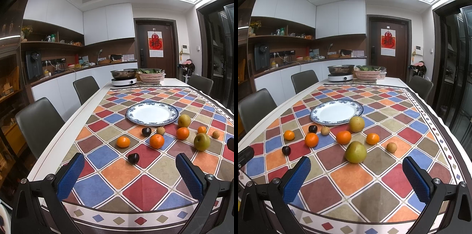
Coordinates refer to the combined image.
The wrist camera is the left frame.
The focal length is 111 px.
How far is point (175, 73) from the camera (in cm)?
229.6
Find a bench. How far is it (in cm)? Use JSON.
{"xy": [63, 142], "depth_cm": 34.1}
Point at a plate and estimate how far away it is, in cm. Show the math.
Location: (152, 113)
Opposite edges: (125, 113), (178, 113)
Size in pixels = 178 - 125 = 53 px
Actual size: about 22.1 cm
Distance = focal length * actual size / size in pixels = 111 * 22.1 / 53 = 46.3 cm
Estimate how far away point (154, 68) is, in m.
2.350
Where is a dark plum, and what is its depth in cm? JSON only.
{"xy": [133, 158], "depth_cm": 24.5}
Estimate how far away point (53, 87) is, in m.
0.912
